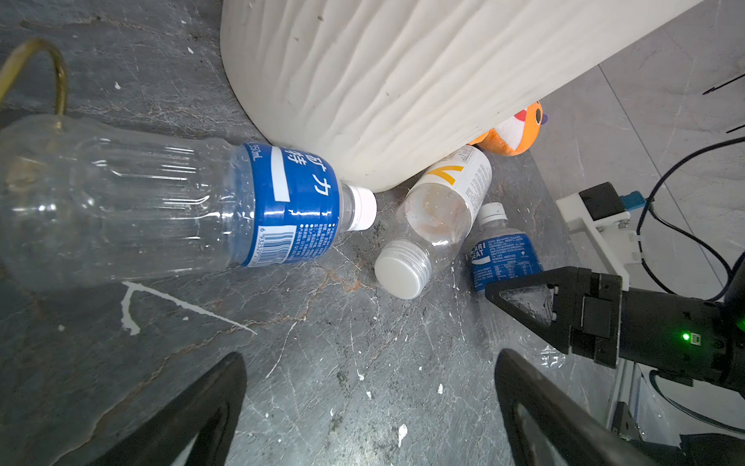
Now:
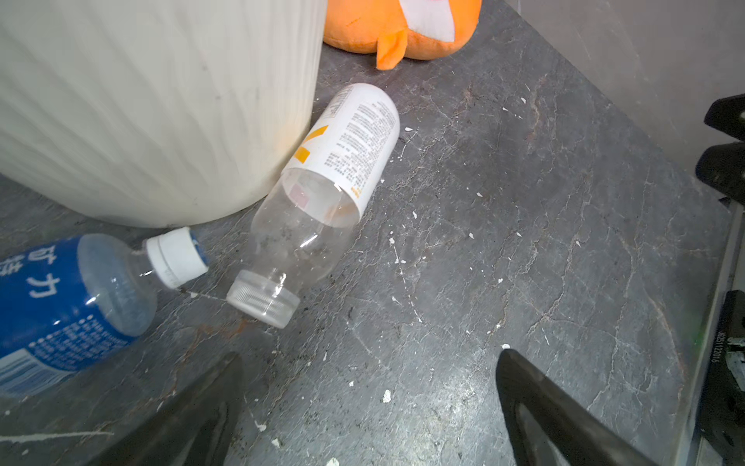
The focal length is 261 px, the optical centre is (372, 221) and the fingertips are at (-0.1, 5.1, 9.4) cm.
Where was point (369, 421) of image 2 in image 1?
[428, 403]
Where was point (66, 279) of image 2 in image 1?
[333, 188]
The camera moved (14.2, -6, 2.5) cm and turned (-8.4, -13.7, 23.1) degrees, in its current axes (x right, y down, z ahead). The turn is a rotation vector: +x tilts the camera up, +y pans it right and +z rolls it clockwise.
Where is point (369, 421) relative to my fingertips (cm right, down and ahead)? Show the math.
In image 1: (428, 403)
Lens distortion: small
Corrected for the turn = (428, 403) rotated by (8.4, 13.7, -23.1) degrees = (553, 320)
Shift in x = 553 − 369 = 184 px
Pixels from centre = 553 − 372 = 181 px
Depth = (focal length × move right − pixels from centre × move ahead) / shift = (261 × 14.2 − 181 × 2.5) / 184 = (3706.2 − 452.5) / 184 = 3253.7 / 184 = 17.7 cm
Right of the camera ≈ -0.2 cm
Down from the camera ≈ 12.7 cm
Offset = (right, down, depth) − fingertips = (-0.2, 12.7, 17.7) − (-0.1, 5.1, 9.4) = (-0.1, 7.6, 8.3) cm
Between the fingers? no
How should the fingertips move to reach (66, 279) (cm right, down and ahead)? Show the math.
In image 1: (333, 188)
Lens distortion: small
Corrected for the turn = (333, 188) rotated by (8.4, 13.7, -23.1) degrees = (376, 156)
Shift in x = 376 − 66 = 310 px
Pixels from centre = 376 − 372 = 4 px
Depth = (focal length × move right − pixels from centre × move ahead) / shift = (261 × 14.2 − 4 × 2.5) / 310 = (3706.2 − 10) / 310 = 3696.2 / 310 = 11.9 cm
Right of the camera ≈ -14.0 cm
Down from the camera ≈ 2.5 cm
Offset = (right, down, depth) − fingertips = (-14.0, 2.5, 11.9) − (-0.1, 5.1, 9.4) = (-13.9, -2.6, 2.5) cm
Between the fingers? no
